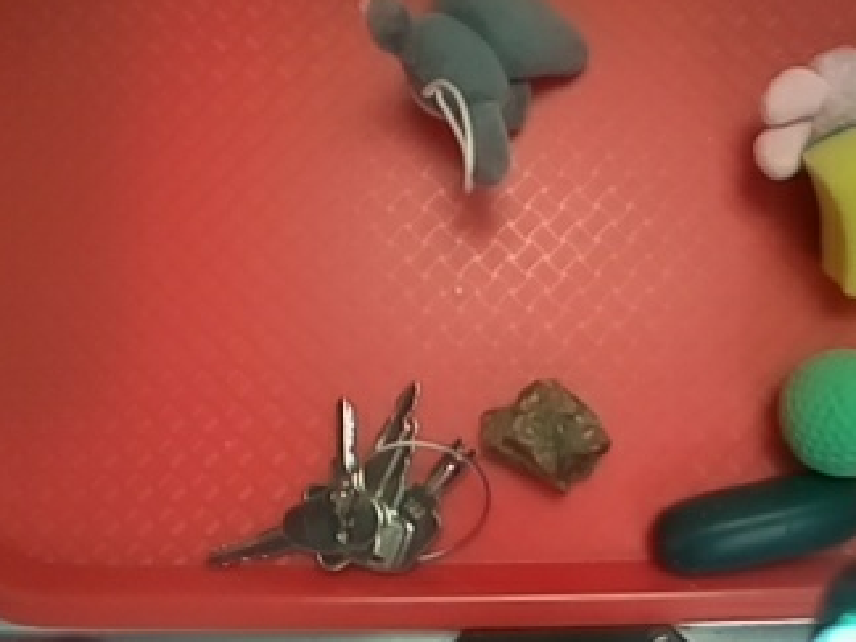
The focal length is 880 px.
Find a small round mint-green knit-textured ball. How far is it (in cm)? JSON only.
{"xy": [849, 408], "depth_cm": 27.2}
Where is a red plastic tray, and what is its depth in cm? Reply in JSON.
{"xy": [93, 133], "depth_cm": 31.2}
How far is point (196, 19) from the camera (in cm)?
31.6
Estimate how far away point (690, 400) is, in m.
0.305
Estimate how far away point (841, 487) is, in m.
0.285
